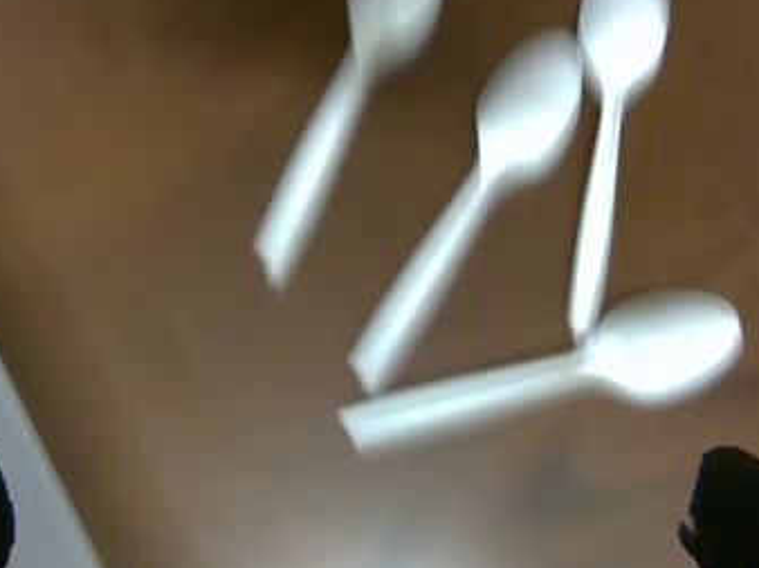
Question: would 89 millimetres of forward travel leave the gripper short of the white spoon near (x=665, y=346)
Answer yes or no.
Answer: Yes

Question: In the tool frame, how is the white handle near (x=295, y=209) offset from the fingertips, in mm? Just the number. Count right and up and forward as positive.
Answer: -20, -49, +227

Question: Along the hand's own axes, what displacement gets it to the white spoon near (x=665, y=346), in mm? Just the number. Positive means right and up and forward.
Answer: +134, -92, +184

